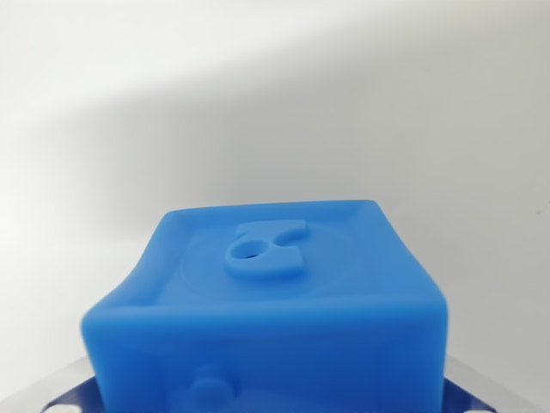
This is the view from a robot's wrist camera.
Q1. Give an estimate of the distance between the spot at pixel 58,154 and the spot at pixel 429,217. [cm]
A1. 11.7 centimetres

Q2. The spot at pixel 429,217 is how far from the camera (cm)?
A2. 13.9 centimetres

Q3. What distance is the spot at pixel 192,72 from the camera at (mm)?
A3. 127 millimetres

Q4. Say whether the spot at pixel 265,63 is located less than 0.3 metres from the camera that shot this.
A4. yes

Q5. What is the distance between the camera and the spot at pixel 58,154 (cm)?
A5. 13.4 centimetres

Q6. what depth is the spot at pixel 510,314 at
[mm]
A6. 149 millimetres

